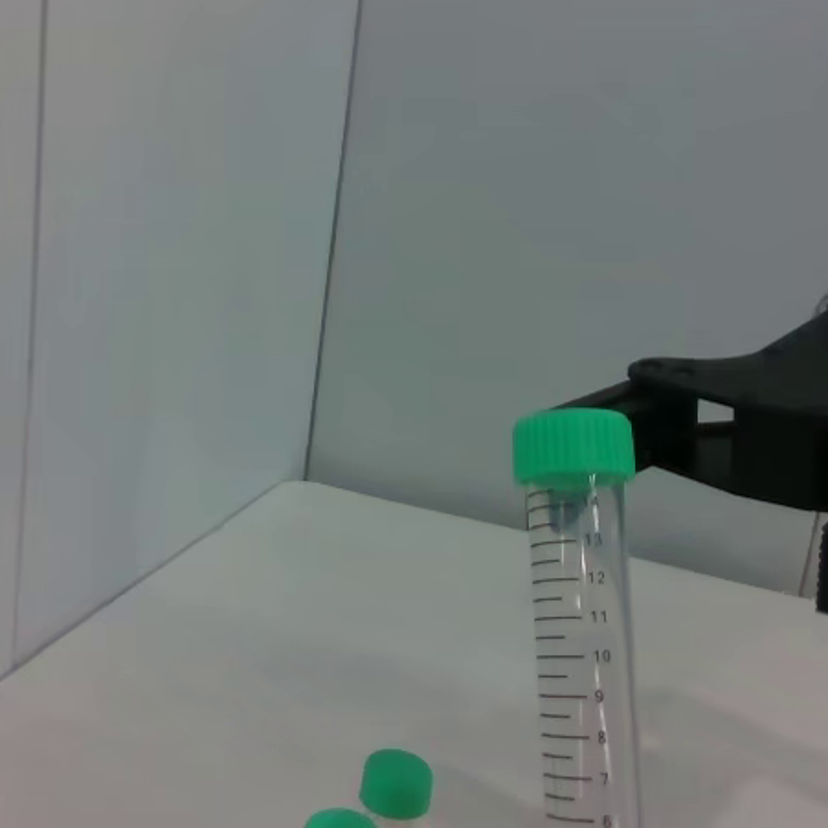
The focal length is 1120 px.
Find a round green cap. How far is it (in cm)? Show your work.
Location: (397, 777)
Edge pixels: (362, 779), (431, 789)
Span in the image = √((431 − 362)² + (789 − 779)²) = 70 px
True span ≈ 2.0 cm
Distance from the camera = focal length × true span ÷ span in the image = 1120 × 2.0 ÷ 70 = 32.0 cm
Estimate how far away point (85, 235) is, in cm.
55.7
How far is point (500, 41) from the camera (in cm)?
82.8
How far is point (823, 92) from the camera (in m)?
0.758
